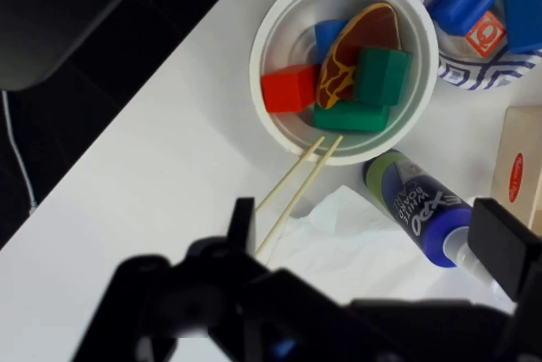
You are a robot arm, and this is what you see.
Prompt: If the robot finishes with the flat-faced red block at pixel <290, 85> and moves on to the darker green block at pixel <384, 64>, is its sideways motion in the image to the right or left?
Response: Right.

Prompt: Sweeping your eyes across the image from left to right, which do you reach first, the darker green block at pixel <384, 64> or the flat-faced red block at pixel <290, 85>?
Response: The flat-faced red block.

